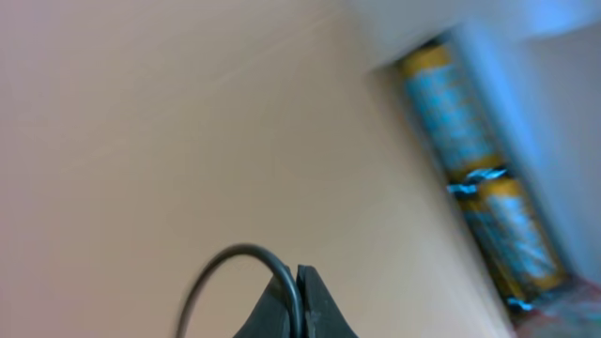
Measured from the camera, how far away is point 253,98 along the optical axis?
1.204ft

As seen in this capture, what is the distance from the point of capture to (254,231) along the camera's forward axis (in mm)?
395

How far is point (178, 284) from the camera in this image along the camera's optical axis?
39.2 centimetres

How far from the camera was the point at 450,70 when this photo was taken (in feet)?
5.534

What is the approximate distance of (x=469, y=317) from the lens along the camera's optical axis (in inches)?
18.15

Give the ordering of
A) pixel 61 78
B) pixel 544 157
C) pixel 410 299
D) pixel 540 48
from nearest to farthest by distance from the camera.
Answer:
pixel 61 78 < pixel 410 299 < pixel 540 48 < pixel 544 157

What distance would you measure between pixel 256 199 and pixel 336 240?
12.1cm

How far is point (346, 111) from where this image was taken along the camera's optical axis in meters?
0.382

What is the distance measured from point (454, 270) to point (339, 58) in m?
0.344

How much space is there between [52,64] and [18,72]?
35mm

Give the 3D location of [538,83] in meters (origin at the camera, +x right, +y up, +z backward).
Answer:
(1.146, 0.406, -1.431)

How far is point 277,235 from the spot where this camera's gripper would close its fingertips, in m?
0.309

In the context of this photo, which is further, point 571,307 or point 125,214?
point 571,307

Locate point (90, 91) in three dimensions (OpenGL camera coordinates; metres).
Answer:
(-0.231, 0.086, -0.337)

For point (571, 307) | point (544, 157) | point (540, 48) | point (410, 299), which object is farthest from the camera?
point (571, 307)

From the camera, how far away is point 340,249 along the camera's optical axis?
41.0 centimetres

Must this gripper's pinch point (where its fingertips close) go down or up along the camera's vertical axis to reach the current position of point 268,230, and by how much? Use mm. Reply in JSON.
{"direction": "down", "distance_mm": 46}

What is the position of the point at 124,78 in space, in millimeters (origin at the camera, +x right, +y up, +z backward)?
(-194, 101, -339)

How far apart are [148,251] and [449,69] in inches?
70.32

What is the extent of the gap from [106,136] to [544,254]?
8.480ft

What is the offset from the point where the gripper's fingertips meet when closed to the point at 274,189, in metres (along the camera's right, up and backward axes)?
(-0.029, 0.008, -0.297)

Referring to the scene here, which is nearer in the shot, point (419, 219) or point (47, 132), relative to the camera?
point (47, 132)

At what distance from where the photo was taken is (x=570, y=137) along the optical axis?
4.884 feet

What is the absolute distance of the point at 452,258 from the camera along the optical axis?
0.441 m

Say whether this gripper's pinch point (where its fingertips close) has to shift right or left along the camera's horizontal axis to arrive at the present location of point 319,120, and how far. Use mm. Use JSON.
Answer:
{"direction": "right", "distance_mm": 28}

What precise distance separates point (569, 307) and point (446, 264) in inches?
86.68
